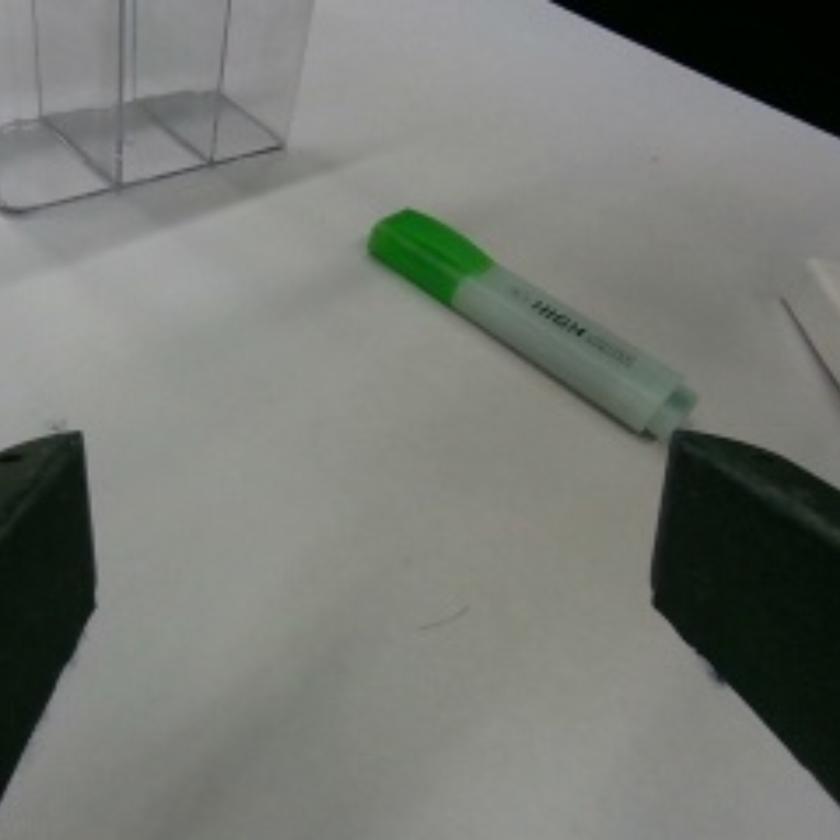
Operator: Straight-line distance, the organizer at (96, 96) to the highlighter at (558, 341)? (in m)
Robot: Approximately 0.168 m
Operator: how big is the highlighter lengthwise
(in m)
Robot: Approximately 0.118 m
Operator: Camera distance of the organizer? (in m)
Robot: Approximately 0.244 m
